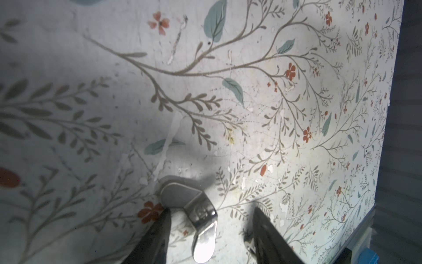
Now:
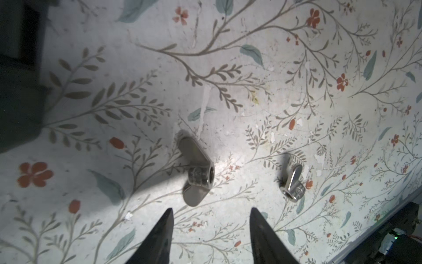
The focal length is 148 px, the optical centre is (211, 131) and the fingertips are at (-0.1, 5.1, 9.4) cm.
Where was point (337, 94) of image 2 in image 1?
[302, 145]
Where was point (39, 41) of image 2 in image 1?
out of view
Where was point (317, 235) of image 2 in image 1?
out of view
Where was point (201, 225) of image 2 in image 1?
out of view
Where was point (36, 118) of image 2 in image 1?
out of view
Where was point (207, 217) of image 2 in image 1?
out of view
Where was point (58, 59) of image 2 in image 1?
out of view
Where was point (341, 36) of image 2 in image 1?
[309, 93]
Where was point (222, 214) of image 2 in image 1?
out of view
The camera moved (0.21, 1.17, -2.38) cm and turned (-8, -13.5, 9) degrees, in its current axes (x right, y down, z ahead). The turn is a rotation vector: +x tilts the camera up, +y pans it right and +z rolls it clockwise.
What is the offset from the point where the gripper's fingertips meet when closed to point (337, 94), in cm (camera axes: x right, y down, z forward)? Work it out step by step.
Match in image 1: (302, 145)
Lens distortion: small
Without the rotation = (302, 145) rotated by (8, 13.5, -9) degrees = (359, 104)
Shift in x = 359 − 337 = 22 px
Pixels from centre = 359 − 211 = 148 px
Depth = (focal length × move right − pixels from centre × move ahead) / shift = (148 × 0.21 − 148 × (-2.38)) / 22 = (31.08 − (-352.24)) / 22 = 383.32 / 22 = 17.4 cm
Right of the camera ≈ 14.8 cm
Down from the camera ≈ -4.1 cm
Offset = (right, down, depth) − fingertips = (14.8, -4.1, 17.4) − (-0.1, 5.1, 9.4) = (14.9, -9.2, 8.0) cm
If I closed now, would that point be between the fingertips? no
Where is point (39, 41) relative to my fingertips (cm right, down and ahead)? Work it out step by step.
Match in image 1: out of view, so can't triangulate
Estimated depth ≈ 7.5 cm
Right of the camera ≈ -8.7 cm
Down from the camera ≈ -4.3 cm
Offset = (right, down, depth) − fingertips = (-8.7, -4.3, 7.5) − (-0.1, 5.1, 9.4) = (-8.6, -9.4, -1.9) cm
If I closed now, would that point be between the fingertips? no
